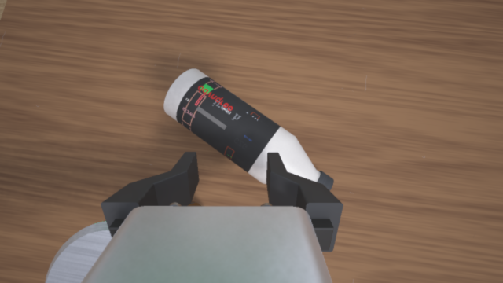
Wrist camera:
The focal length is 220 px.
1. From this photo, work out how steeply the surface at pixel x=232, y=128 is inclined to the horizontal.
roughly 9°
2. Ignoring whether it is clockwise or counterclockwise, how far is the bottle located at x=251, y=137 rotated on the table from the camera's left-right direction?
roughly 36°
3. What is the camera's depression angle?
roughly 81°
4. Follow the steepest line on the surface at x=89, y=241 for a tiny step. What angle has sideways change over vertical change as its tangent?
roughly 90°
